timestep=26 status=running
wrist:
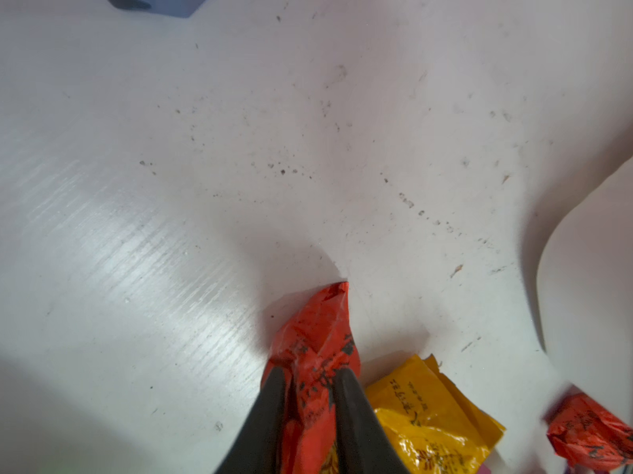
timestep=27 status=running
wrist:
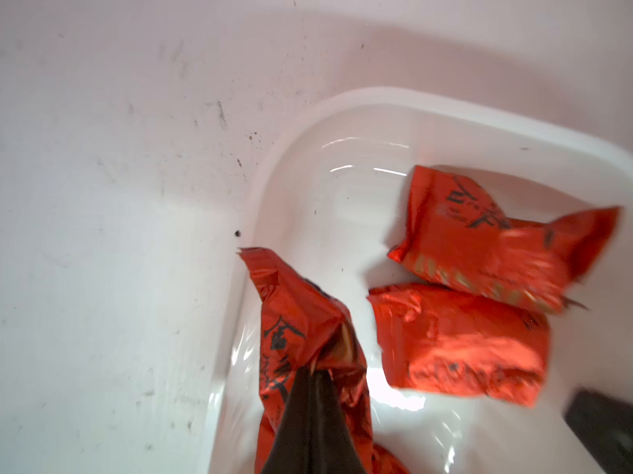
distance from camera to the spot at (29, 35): 16.2 centimetres.
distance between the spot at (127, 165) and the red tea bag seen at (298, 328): 15.7 centimetres.
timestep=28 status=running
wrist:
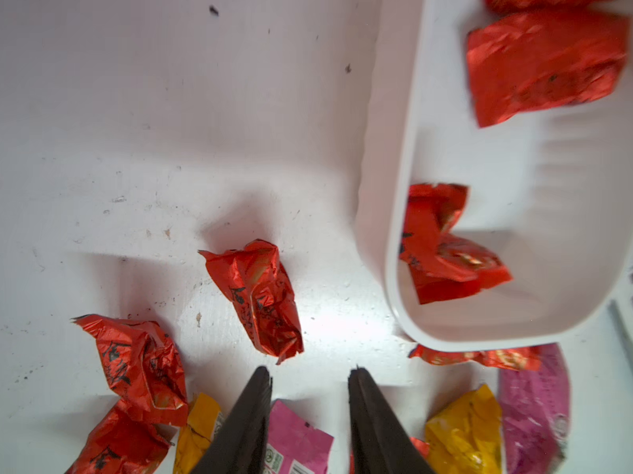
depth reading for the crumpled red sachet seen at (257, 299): 16.2 centimetres.
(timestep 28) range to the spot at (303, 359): 21.4 centimetres.
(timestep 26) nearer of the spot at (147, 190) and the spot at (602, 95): The spot at (147, 190).
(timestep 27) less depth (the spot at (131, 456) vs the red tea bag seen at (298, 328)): The red tea bag seen at (298, 328).
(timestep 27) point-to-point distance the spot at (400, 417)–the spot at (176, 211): 19.1 centimetres.
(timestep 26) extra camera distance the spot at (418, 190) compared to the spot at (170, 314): 2.8 centimetres.
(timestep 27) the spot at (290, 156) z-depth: 16.3 centimetres.
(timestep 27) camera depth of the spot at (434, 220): 14.1 centimetres.
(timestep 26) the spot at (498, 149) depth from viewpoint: 16.5 centimetres.
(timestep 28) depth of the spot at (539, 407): 21.0 centimetres.
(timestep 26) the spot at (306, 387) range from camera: 8.1 centimetres.
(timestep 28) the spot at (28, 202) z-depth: 15.9 centimetres.
